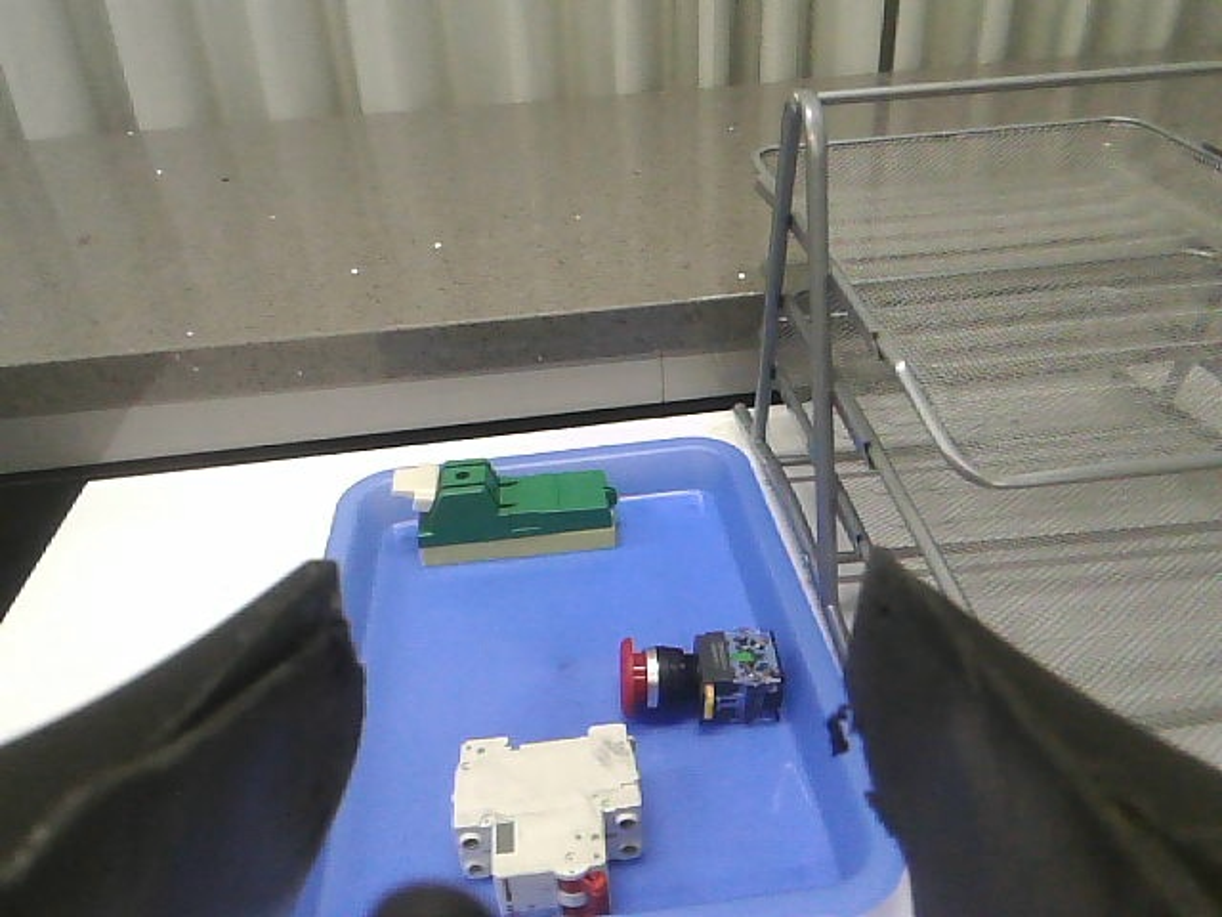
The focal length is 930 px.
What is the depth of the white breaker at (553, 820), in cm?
37.3
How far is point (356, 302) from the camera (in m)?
0.67
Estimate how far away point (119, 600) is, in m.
0.56
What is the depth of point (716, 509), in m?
0.59
